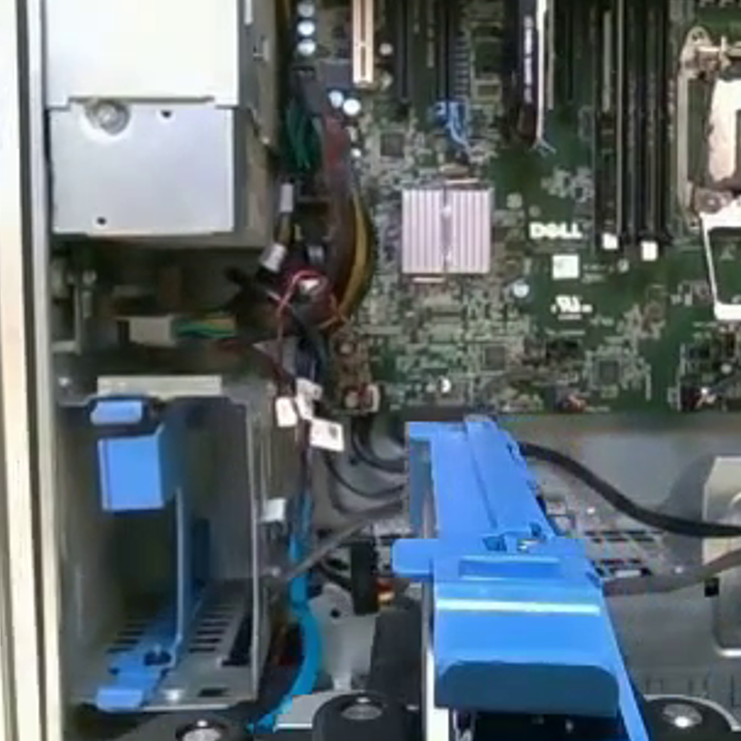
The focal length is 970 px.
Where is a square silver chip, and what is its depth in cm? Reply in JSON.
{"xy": [444, 220], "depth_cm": 48.4}
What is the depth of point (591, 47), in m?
0.486
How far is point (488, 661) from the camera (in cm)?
9.9
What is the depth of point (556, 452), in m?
0.509
